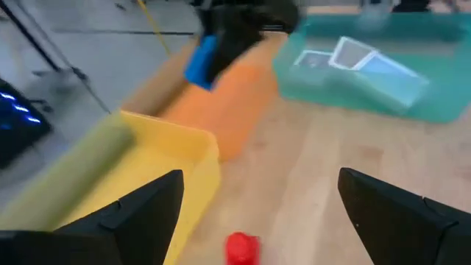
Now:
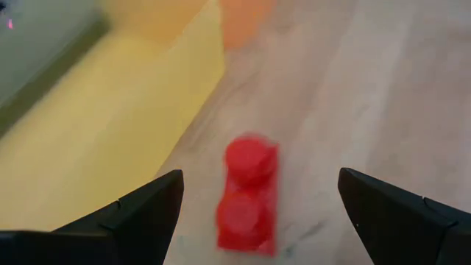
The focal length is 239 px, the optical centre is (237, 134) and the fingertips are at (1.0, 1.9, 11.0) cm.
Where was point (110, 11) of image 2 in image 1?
[138, 130]
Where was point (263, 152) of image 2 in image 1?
[249, 243]
